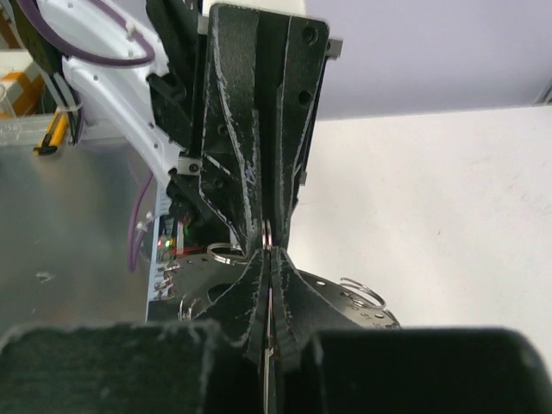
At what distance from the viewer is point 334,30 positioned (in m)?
0.671

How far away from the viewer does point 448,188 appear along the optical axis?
636 mm

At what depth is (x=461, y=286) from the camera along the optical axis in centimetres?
51.9

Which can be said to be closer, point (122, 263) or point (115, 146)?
point (122, 263)

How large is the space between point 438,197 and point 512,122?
289mm

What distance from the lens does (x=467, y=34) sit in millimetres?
710

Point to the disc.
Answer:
[354,308]

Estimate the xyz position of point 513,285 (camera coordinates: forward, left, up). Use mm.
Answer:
(520, -335, -110)

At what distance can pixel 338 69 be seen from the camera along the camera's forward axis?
73.1 cm

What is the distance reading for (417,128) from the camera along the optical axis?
73.6 centimetres

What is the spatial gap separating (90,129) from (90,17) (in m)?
0.417

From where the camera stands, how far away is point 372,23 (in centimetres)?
67.1

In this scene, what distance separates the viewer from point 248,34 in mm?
186

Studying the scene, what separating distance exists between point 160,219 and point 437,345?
58.5cm

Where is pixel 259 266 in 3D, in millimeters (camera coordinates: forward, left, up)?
(119, 5, -19)

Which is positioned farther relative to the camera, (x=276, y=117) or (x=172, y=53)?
(x=172, y=53)

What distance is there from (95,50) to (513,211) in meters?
0.635

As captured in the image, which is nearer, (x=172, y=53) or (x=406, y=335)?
(x=406, y=335)
